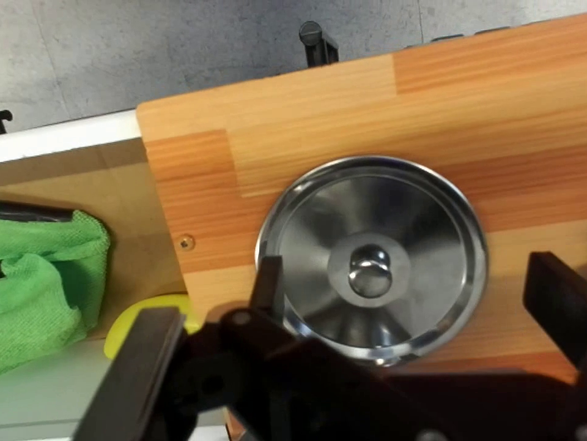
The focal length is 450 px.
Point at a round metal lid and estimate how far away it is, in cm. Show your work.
Location: (372, 231)
Edge pixels: (271, 209), (477, 302)
Apparent size = sqrt((477 - 271)^2 + (302 - 209)^2) = 226 px
Real size: about 9.7 cm
Distance from the camera = focal length * real size / apparent size = 450 * 9.7 / 226 = 19.3 cm
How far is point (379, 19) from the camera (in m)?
0.679
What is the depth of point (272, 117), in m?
0.182
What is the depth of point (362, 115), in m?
0.178
